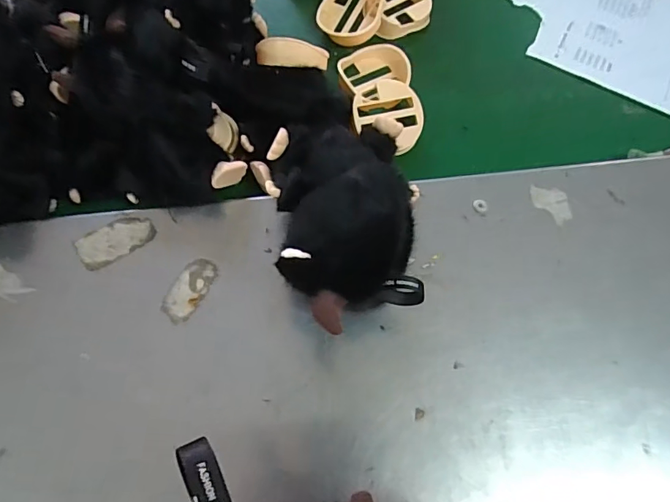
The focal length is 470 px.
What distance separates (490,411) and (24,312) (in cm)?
28.8

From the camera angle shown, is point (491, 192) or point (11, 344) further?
point (491, 192)

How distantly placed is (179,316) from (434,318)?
0.525 ft

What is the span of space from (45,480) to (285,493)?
0.13 metres

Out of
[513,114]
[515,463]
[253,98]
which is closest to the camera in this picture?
[515,463]

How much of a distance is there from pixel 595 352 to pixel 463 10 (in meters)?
0.31

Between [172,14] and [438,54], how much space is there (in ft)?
0.71

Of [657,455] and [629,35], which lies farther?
[629,35]

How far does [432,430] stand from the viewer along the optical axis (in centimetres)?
27.5

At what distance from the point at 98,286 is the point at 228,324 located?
8.6cm

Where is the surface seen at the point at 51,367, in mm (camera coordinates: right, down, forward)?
(-166, 68, 278)

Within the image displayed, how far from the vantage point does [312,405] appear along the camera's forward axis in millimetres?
279

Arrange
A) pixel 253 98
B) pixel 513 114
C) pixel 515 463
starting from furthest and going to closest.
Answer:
1. pixel 513 114
2. pixel 253 98
3. pixel 515 463

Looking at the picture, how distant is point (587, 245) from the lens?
32.1 cm

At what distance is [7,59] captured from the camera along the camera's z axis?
30.7cm

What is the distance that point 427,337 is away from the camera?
29.5cm

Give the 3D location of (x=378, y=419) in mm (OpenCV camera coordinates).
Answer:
(26, 99, 277)

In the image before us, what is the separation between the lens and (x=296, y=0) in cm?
44.7

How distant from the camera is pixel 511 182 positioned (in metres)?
0.34

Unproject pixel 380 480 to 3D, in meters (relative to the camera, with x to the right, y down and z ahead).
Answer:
(0.025, 0.128, 0.265)

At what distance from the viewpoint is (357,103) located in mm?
358

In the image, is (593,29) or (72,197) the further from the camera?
(593,29)

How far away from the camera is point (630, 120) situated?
39.2cm
